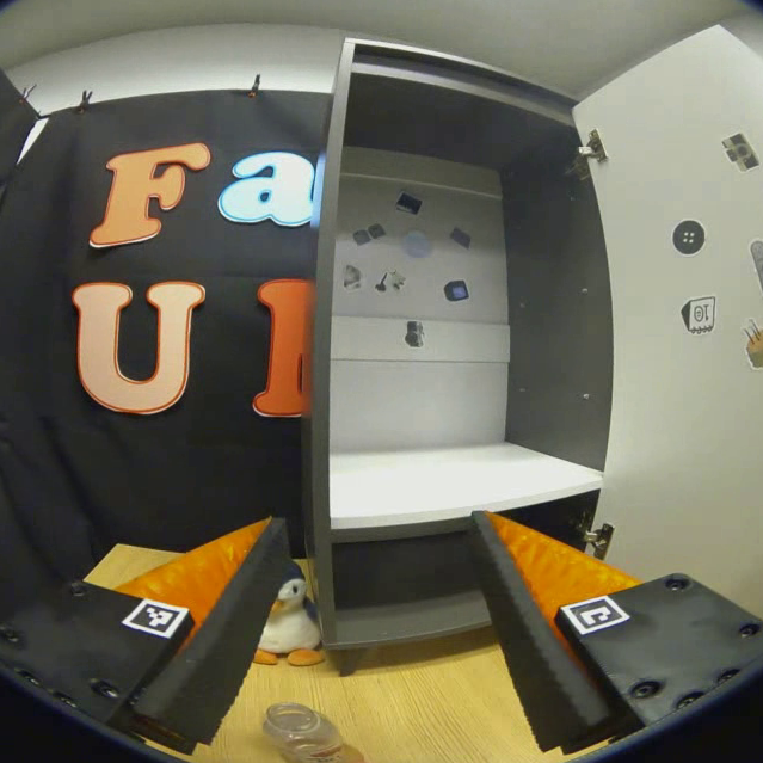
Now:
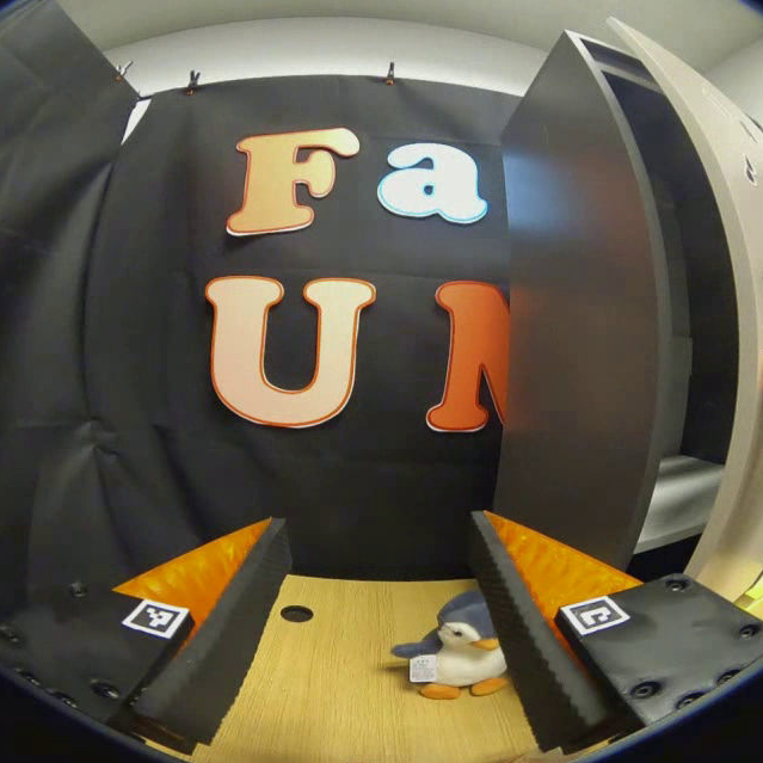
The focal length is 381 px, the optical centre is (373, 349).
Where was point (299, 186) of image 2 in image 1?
[152, 200]
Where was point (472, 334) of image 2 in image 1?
[290, 328]
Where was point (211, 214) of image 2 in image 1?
[81, 227]
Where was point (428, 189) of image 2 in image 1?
[264, 196]
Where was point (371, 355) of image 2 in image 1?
[203, 348]
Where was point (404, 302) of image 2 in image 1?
[230, 301]
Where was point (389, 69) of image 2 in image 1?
[254, 82]
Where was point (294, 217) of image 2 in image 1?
[144, 229]
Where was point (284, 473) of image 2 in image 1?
[138, 454]
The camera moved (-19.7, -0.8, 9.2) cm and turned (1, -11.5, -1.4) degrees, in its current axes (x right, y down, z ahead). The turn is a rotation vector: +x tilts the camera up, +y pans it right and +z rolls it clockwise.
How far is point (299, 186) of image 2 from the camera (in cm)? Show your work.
Match in image 1: (152, 200)
Lens distortion: too large to triangulate
Depth by eye ≈ 73.4 cm
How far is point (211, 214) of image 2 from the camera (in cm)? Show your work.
Match in image 1: (81, 227)
Lens distortion: too large to triangulate
Depth by eye ≈ 71.4 cm
